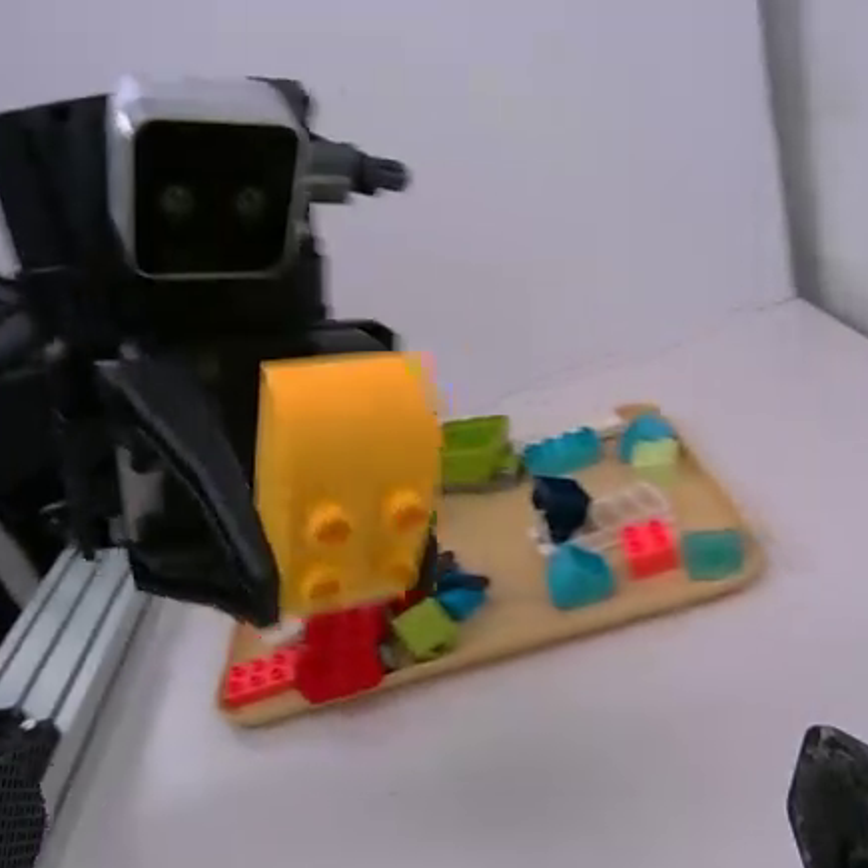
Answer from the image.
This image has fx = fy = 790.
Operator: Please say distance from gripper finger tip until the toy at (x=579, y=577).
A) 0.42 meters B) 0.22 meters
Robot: A)
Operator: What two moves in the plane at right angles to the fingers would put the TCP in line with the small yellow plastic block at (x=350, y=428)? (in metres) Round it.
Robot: 0.01 meters to the left; 0.02 meters up.
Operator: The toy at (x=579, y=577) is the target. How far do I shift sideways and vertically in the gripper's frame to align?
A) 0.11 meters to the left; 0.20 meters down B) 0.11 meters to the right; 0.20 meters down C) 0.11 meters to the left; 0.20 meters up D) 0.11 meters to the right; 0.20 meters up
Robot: B)
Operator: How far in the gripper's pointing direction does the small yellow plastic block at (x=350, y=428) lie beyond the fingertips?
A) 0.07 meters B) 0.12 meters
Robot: A)
